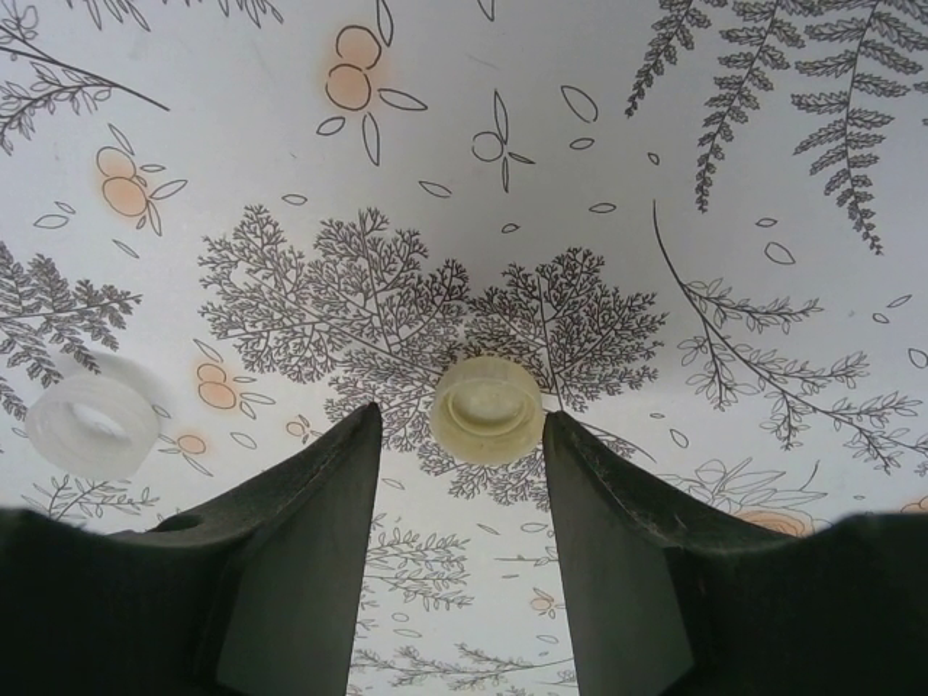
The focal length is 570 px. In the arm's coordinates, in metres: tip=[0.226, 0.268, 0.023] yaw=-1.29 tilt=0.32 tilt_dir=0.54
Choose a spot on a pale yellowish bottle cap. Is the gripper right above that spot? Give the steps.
Pale yellowish bottle cap: pixel (490, 411)
Going straight down, the gripper lands at: (462, 400)
Error right in the image ≈ 0.007 m
Error up in the image ≈ -0.003 m
Image right, in the arm's axes = (cos(yaw), sin(yaw)) = (cos(-1.29), sin(-1.29)) = (0.277, -0.961)
Image up, in the arm's axes = (-sin(yaw), cos(yaw)) = (0.961, 0.277)
Move = error right * image right + error up * image up = 0.007 * (0.277, -0.961) + (-0.003) * (0.961, 0.277) = (-0.001, -0.008) m
Target = tip + move = (0.226, 0.268) + (-0.001, -0.008) = (0.225, 0.260) m
Length of the move = sqrt((-0.001)^2 + (-0.008)^2) = 0.008 m
Lined up (within 0.02 m)? 0.008 < 0.02, so yes
